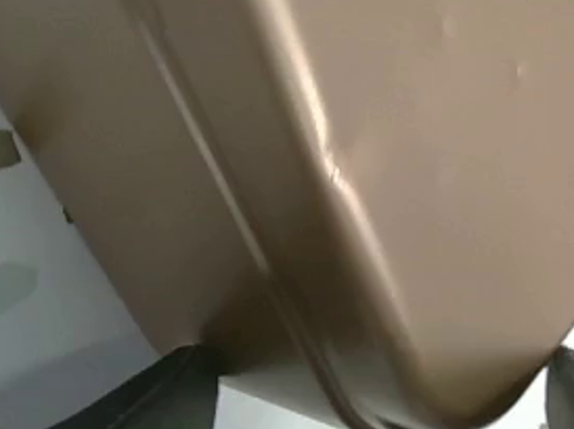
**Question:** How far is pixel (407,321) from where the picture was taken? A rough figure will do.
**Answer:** 11 cm.

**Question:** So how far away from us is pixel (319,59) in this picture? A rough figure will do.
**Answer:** 10 cm.

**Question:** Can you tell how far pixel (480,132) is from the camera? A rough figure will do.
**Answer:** 11 cm.

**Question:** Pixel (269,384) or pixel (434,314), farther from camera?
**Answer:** Pixel (269,384).

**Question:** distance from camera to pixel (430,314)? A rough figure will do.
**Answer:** 11 cm.

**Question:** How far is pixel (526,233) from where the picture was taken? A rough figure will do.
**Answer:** 12 cm.

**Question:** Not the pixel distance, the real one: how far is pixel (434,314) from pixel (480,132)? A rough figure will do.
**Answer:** 3 cm.

